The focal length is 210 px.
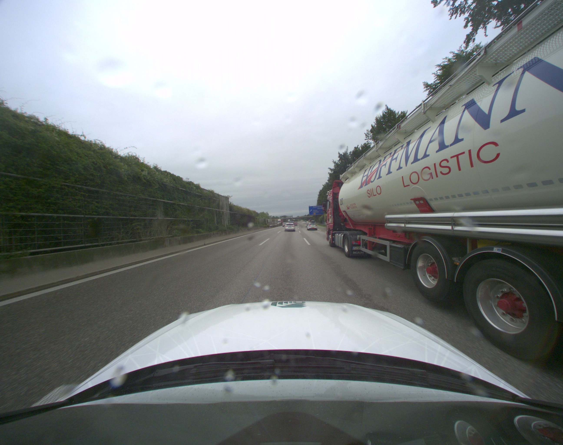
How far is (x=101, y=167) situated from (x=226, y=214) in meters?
16.5

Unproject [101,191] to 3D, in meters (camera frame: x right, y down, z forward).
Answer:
(-6.74, -1.08, 7.71)

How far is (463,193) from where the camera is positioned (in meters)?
3.10

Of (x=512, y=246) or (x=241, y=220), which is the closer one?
(x=512, y=246)

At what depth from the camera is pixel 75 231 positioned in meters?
7.24

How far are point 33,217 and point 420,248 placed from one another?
9915 millimetres

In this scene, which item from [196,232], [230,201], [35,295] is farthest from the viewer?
[230,201]

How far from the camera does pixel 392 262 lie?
16.3 ft

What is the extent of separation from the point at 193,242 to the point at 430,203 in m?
13.3

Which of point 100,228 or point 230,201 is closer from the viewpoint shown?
point 100,228

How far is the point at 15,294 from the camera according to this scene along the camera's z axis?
472 centimetres

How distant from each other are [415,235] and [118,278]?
316 inches

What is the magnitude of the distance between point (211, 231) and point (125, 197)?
28.6 ft

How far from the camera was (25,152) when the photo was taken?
5.78 metres

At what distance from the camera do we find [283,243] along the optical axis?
15.1 metres

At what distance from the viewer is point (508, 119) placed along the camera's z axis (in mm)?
2287

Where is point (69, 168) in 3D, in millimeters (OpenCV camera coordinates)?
(-6986, -1677, 6817)

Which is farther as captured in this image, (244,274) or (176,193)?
(176,193)

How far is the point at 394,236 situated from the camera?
235 inches

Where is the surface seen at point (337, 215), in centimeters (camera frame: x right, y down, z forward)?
(283, -30, 1136)

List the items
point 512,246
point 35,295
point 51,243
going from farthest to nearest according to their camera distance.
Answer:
point 51,243
point 35,295
point 512,246

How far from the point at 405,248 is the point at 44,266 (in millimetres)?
8898

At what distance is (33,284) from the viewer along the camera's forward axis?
5.11m
